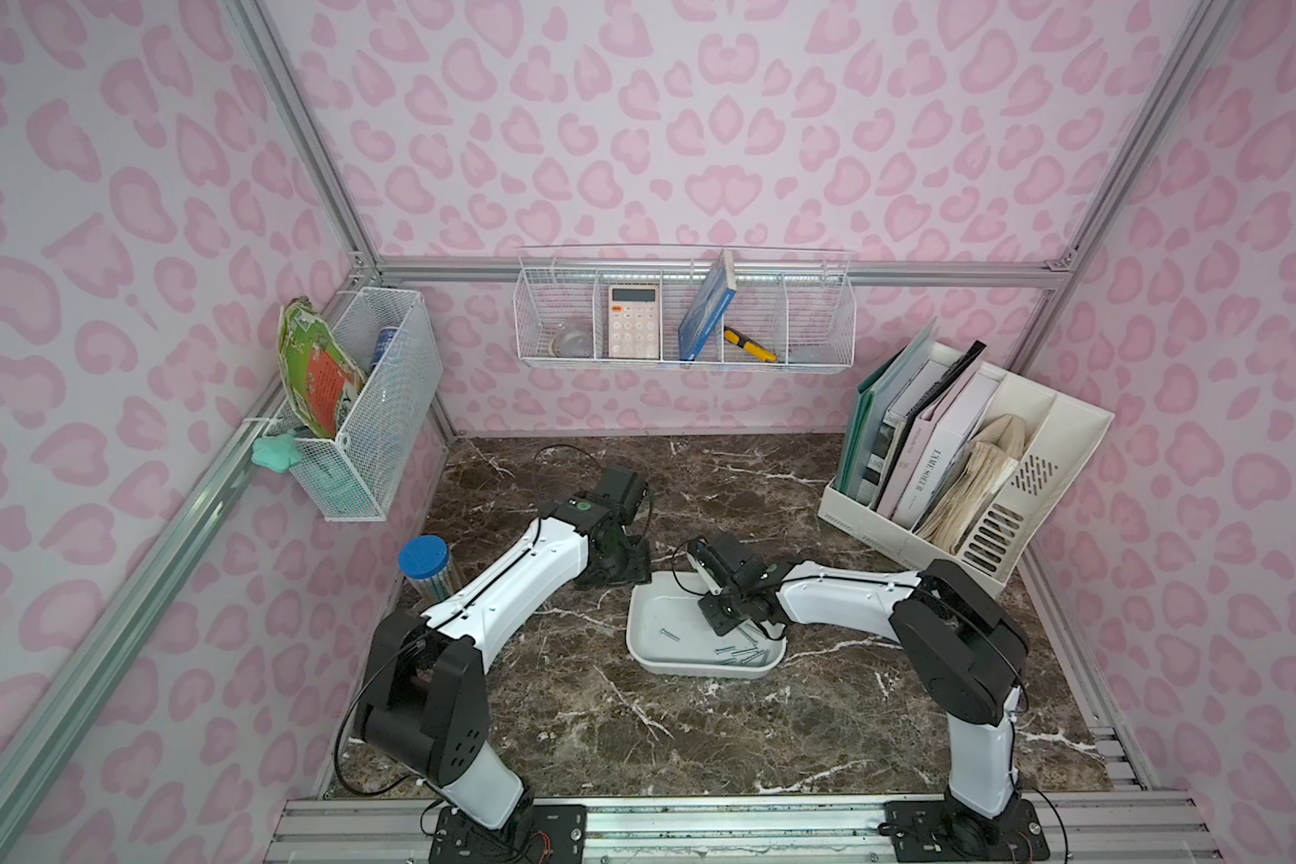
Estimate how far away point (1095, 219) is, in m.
0.892
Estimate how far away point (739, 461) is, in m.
1.188
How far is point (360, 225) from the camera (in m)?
0.904
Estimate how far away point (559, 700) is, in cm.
87.0
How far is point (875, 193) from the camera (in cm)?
90.0
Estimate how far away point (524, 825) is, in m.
0.666
